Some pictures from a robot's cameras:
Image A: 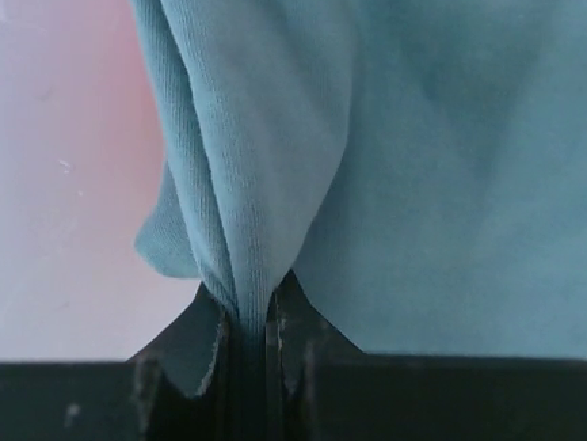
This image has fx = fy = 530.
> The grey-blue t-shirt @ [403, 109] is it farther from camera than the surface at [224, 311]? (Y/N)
Y
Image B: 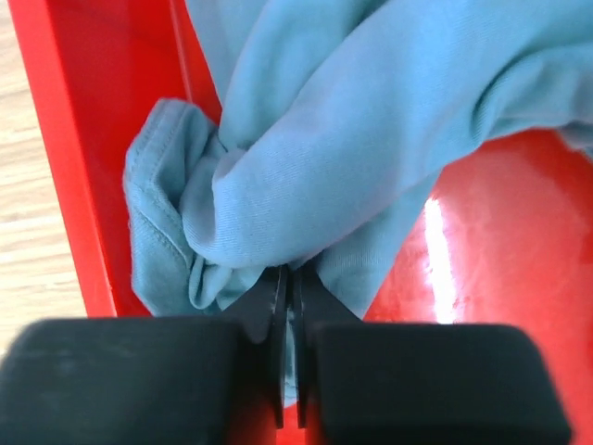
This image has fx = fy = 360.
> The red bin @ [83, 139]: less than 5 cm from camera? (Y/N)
N
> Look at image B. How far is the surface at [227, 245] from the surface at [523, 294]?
It's about 14.5 cm.
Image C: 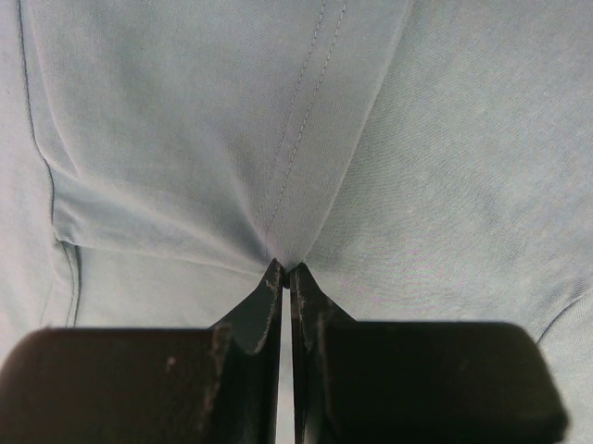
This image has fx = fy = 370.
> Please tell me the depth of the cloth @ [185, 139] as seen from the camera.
I'd estimate 14.4 cm.
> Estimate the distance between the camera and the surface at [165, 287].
Around 18.2 cm.
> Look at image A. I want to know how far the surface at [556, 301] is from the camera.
23.9 cm.
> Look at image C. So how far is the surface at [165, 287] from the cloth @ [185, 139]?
Roughly 7.9 cm in a straight line.
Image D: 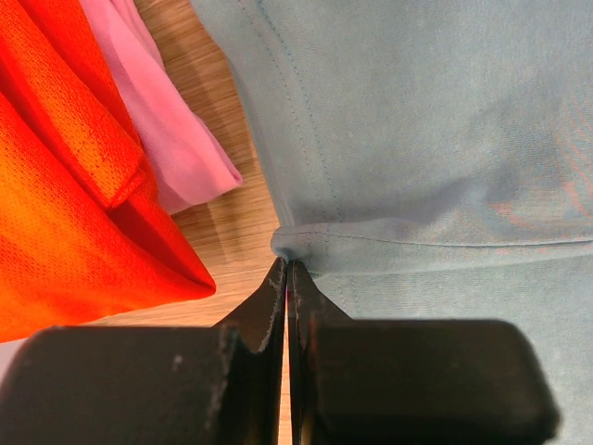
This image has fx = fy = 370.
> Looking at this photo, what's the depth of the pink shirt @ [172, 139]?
The pink shirt @ [172, 139] sits about 13.9 cm away.
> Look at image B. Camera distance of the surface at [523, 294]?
About 17.1 cm from the camera.
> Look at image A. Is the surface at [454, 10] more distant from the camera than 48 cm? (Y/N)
N
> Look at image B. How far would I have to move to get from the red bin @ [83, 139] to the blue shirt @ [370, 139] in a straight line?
It comes to 9.1 cm.
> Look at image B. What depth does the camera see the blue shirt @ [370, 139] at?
10.0 cm from the camera.
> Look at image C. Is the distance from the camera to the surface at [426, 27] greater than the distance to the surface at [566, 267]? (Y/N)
N
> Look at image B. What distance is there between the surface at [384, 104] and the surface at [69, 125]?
Roughly 9.7 cm in a straight line.
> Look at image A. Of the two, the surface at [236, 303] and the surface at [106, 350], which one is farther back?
the surface at [106, 350]
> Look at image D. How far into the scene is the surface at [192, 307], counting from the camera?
I'd say 20.0 cm.
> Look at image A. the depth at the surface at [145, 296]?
About 30.3 cm.
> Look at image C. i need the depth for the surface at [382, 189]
Roughly 14.0 cm from the viewpoint.
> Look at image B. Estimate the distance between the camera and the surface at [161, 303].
I'd estimate 12.8 cm.
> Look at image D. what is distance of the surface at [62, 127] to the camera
Around 10.4 cm.
